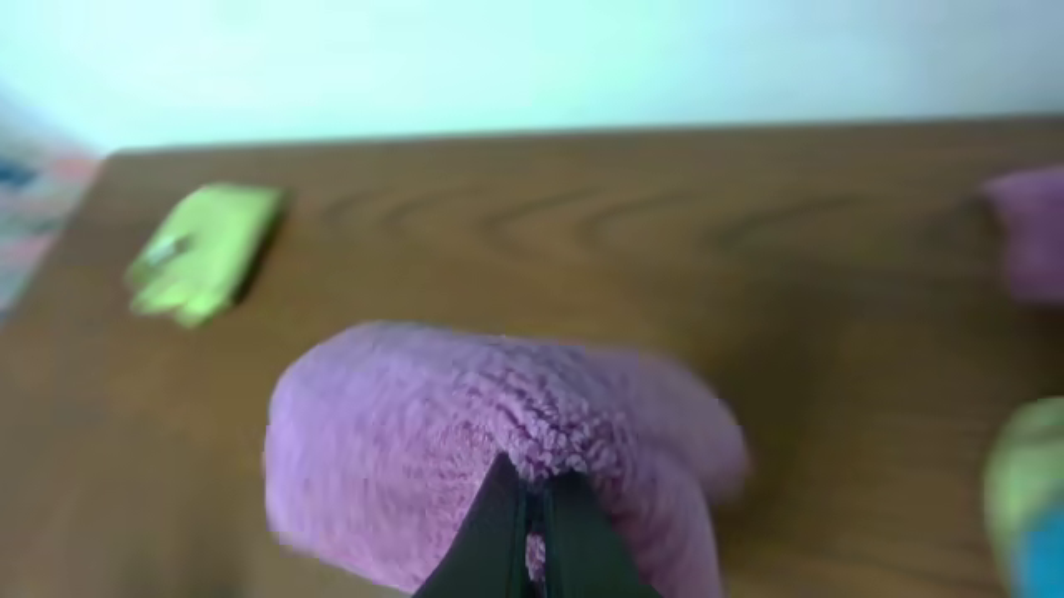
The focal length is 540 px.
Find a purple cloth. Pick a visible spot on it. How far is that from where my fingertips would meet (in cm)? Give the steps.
Where the fingertips would meet: pixel (525, 494), depth ~ 9.5 cm
Purple cloth: pixel (1024, 193), depth ~ 31.3 cm
Forward = object depth - fingertip depth = 31.3 - 9.5 = 21.8 cm
Right of the fingertips ~ 29.2 cm
Down from the fingertips ~ -9.5 cm
Straight-line distance = sqrt(forward**2 + right**2 + down**2) = sqrt(21.8**2 + 29.2**2 + (-9.5)**2) = 37.7 cm
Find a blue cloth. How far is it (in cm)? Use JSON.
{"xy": [1039, 553], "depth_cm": 24.6}
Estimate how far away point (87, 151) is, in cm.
90.8
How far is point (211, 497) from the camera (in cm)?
47.1
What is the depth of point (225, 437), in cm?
49.7
